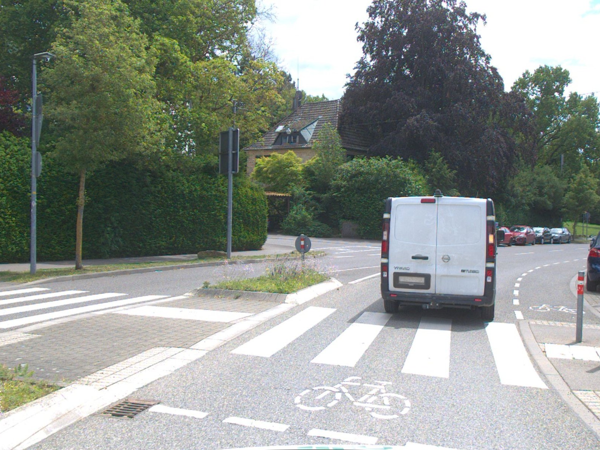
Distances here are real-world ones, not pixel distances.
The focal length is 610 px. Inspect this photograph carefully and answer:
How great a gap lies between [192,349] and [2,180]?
46.1ft

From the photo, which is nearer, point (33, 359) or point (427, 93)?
point (33, 359)

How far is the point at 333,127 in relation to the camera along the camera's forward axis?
171ft

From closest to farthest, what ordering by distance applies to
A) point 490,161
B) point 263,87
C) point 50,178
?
point 50,178, point 263,87, point 490,161

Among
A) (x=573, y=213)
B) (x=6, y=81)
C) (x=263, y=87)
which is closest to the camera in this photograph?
(x=6, y=81)

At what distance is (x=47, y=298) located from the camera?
11.6 m

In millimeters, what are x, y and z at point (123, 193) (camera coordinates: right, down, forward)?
(-6390, -1082, 22115)

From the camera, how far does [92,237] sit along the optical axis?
2111cm

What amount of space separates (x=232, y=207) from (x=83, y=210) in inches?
238

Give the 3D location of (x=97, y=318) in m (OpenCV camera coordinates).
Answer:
(-2.99, 1.31, 9.00)

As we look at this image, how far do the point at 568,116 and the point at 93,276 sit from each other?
212 ft

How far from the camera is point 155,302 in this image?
10845 millimetres

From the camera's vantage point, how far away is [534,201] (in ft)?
196

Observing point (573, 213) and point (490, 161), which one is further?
point (573, 213)

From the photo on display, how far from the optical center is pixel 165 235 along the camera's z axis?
2391 centimetres

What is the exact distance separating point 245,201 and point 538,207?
43.6 meters

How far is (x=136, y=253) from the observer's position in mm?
22895

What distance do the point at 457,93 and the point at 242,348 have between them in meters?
52.0

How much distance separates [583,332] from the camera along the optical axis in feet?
29.1

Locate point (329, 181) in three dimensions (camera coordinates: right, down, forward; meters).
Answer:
(2.12, -3.02, 44.29)

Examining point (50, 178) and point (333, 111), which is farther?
point (333, 111)

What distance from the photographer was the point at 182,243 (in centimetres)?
2465

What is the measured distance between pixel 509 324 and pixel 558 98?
2903 inches
